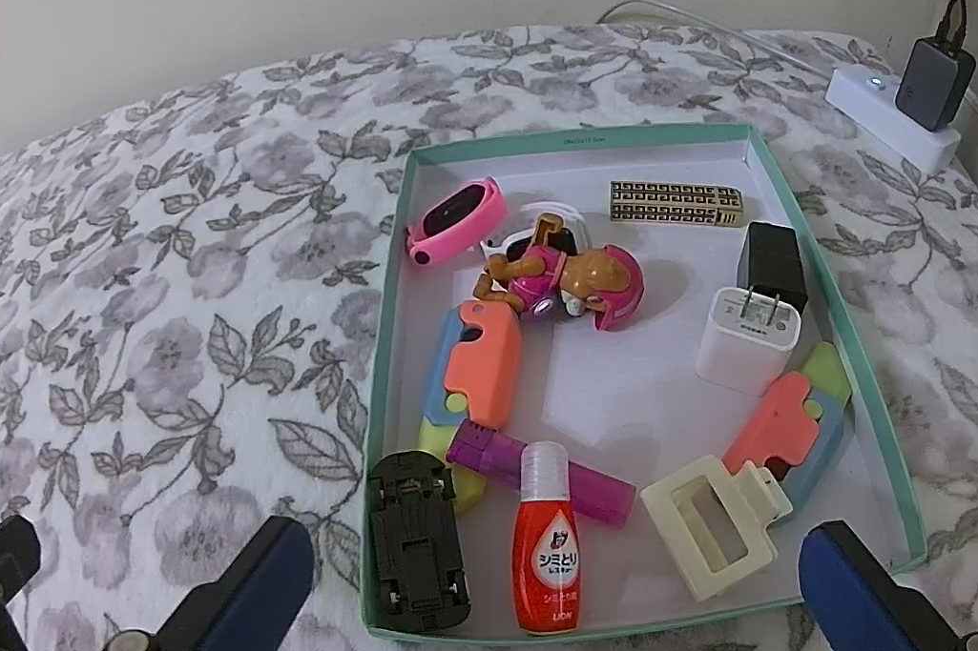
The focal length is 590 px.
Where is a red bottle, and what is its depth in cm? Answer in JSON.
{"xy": [549, 566], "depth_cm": 21.0}
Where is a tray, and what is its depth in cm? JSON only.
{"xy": [580, 376], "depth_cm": 28.8}
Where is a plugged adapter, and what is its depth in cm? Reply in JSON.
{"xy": [935, 75], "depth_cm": 32.5}
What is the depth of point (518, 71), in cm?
46.1
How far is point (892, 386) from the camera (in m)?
0.274
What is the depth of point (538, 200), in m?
0.361
